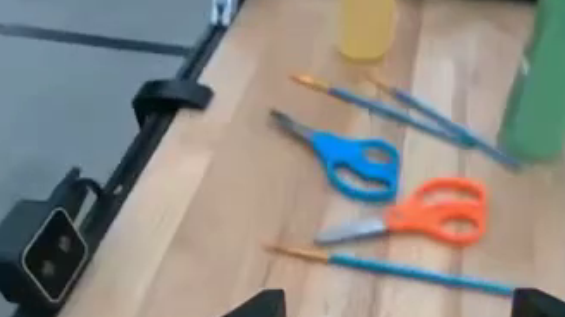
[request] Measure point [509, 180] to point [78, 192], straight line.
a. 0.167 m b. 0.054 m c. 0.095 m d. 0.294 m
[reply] d. 0.294 m
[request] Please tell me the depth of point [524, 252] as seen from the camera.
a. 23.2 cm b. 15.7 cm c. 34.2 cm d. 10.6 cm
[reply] c. 34.2 cm
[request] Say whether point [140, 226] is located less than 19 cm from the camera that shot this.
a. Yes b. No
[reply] b. No
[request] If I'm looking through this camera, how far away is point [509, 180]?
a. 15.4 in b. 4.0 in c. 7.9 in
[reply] a. 15.4 in
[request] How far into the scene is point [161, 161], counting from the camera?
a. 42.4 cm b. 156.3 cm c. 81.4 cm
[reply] a. 42.4 cm
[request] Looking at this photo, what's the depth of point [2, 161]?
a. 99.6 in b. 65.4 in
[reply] b. 65.4 in
